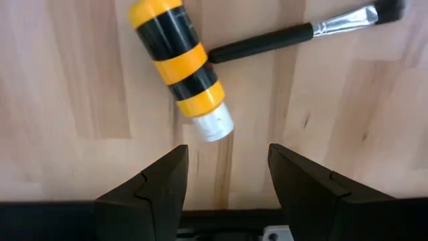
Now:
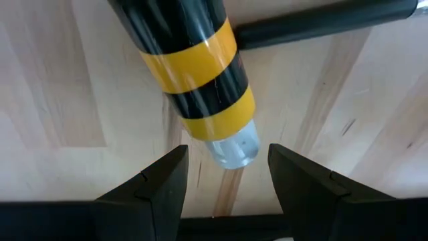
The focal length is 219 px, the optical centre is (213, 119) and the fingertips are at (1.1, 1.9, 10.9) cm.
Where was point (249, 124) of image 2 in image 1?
[221, 107]
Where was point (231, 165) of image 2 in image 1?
[214, 137]
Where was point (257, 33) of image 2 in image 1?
[221, 53]
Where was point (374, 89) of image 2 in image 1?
[316, 90]
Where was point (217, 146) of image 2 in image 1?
[203, 121]
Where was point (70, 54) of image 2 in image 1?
[115, 69]
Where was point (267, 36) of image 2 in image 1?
[228, 54]
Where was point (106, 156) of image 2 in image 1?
[131, 147]
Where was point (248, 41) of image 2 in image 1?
[217, 57]
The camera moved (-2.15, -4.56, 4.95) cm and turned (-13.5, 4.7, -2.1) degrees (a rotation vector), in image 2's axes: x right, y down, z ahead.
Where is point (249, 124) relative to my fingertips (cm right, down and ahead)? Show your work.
Same point in image 1: (221, 107)
Lens distortion: small
With the camera's turn undone = (221, 107) rotated by (13.5, -4.7, 2.1) degrees = (204, 54)
Disparity in y = 54 - 124 = -70 px
Pixels from centre = 54 - 119 = -65 px
Depth = (focal length × move down - pixels from centre × move ahead) / disparity = (219 × (-4.56) - (-65) × 4.95) / (-70) = (-998.64 - (-321.75)) / (-70) = -676.89 / (-70) = 9.7 cm
Right of the camera = (x - centre x) × depth / focal length = (249 - 213) × 9.7 / 219 = 1.6 cm
Down from the camera = (y - centre y) × depth / focal length = (124 - 119) × 9.7 / 219 = 0.2 cm
From the fingertips = (right, down, depth) - fingertips = (1.6, 0.2, 9.7) - (1.1, 1.9, 10.9) = (0.5, -1.7, -1.2) cm
Between the fingers? no
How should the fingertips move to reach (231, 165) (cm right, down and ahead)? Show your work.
Same point in image 1: (214, 137)
Lens distortion: small
With the camera's turn undone = (214, 137) rotated by (13.5, -4.7, 2.1) degrees = (196, 85)
Disparity in y = 85 - 165 = -80 px
Pixels from centre = 85 - 119 = -34 px
Depth = (focal length × move down - pixels from centre × move ahead) / disparity = (219 × (-4.56) - (-34) × 4.95) / (-80) = (-998.64 - (-168.3)) / (-80) = -830.34 / (-80) = 10.4 cm
Right of the camera = (x - centre x) × depth / focal length = (231 - 213) × 10.4 / 219 = 0.9 cm
Down from the camera = (y - centre y) × depth / focal length = (165 - 119) × 10.4 / 219 = 2.2 cm
From the fingertips = (right, down, depth) - fingertips = (0.9, 2.2, 10.4) - (1.1, 1.9, 10.9) = (-0.2, 0.3, -0.5) cm
Between the fingers? yes
